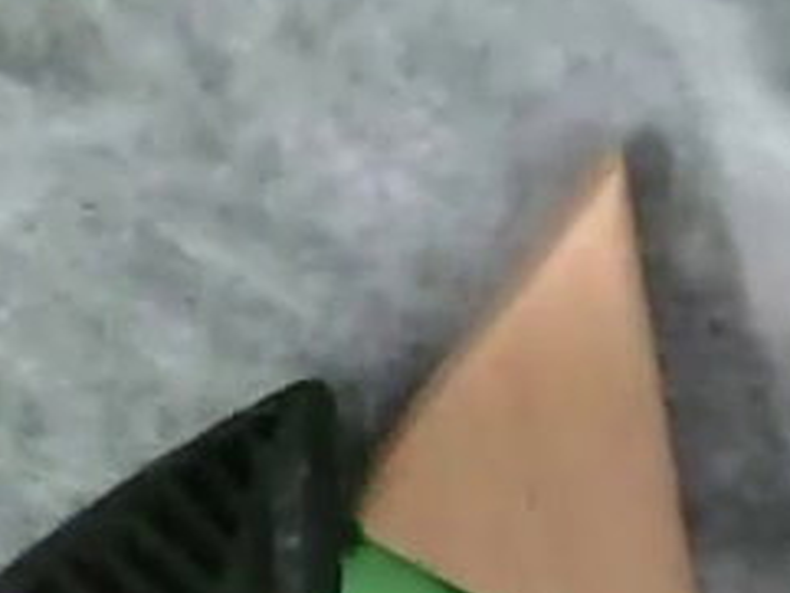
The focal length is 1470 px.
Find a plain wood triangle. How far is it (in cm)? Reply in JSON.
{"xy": [529, 457], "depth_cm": 11.3}
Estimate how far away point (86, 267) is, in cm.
11.8
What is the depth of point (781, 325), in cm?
11.4
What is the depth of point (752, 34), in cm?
10.3
